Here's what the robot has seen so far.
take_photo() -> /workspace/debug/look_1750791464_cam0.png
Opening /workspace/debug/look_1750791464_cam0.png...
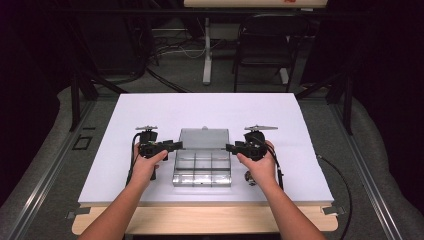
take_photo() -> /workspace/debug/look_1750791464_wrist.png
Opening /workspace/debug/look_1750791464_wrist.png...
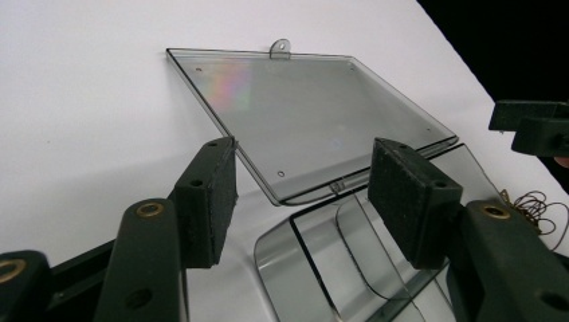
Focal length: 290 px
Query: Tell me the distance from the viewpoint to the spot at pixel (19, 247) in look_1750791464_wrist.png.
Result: approximately 4.1 inches
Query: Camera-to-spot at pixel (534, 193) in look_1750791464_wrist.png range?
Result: approximately 14.4 inches
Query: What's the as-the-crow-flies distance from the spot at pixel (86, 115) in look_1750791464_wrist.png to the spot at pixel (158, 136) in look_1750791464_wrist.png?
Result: approximately 1.3 inches
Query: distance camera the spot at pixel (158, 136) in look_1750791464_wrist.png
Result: approximately 5.9 inches
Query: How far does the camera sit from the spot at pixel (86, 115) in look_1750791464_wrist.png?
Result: approximately 5.4 inches
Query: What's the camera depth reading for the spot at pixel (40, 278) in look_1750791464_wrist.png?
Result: approximately 2.1 inches
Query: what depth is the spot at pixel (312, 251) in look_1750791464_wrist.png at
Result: approximately 6.4 inches
